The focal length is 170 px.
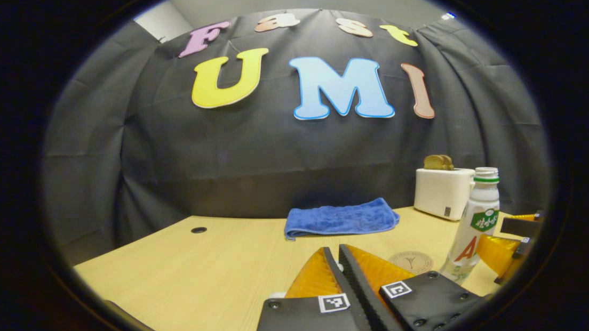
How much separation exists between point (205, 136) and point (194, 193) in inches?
10.33

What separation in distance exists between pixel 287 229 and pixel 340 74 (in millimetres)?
662

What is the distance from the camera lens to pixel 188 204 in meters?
0.601

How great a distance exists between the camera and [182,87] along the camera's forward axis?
0.587 m

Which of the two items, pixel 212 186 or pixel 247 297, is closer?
pixel 247 297

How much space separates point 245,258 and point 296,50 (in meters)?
0.887

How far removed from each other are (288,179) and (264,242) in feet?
0.861

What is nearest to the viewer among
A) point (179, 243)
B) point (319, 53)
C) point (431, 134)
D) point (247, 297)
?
point (247, 297)

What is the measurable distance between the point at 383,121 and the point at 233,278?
0.696 meters

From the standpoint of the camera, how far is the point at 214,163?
58.9 cm

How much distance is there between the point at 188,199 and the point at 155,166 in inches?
9.59

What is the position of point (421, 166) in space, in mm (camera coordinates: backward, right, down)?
(-541, 511, -2)

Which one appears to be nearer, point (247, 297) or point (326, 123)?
point (247, 297)

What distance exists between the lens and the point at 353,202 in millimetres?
593

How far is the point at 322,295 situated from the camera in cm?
6.2

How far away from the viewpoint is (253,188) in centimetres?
59.5

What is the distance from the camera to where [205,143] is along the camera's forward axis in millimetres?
588

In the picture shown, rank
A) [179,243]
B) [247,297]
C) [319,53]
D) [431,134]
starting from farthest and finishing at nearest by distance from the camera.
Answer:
[319,53] → [431,134] → [179,243] → [247,297]

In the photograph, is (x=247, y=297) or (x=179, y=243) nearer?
(x=247, y=297)

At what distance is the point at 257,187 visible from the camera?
23.42 inches

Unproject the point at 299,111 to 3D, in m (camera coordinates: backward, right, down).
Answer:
(-0.584, 0.017, -0.221)

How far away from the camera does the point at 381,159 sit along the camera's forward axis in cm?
56.2

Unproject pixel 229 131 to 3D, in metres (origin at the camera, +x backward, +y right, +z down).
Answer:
(-0.592, -0.243, -0.148)
